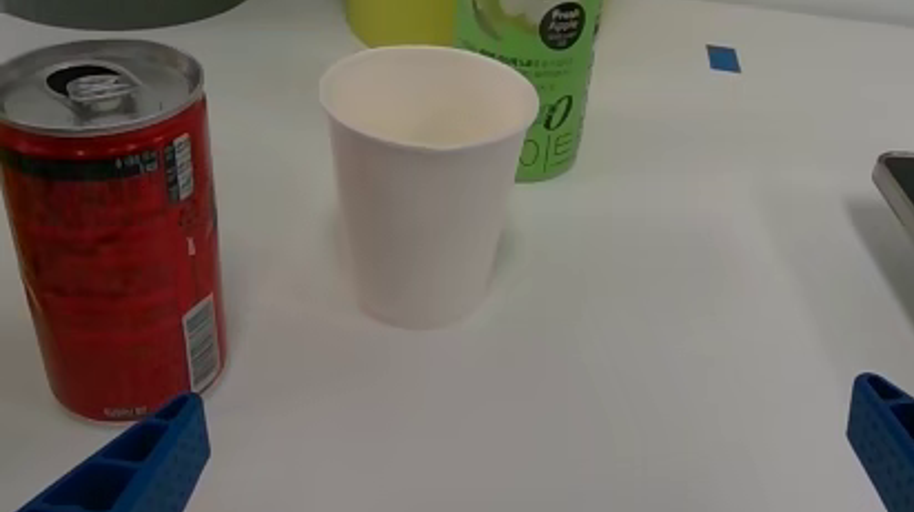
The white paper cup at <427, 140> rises 0.082 meters from the table.
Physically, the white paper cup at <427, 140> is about 0.099 meters in length.
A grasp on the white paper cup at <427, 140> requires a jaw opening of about 0.057 meters.
